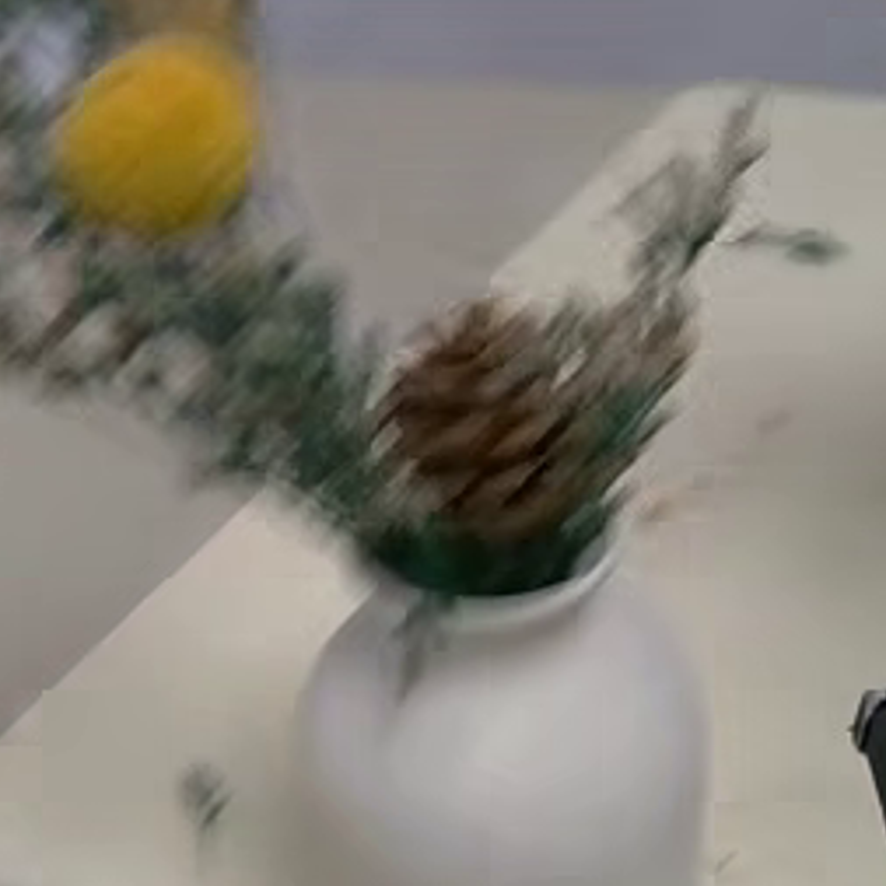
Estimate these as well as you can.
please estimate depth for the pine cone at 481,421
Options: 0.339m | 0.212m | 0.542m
0.212m
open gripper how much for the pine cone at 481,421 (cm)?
2.7cm.
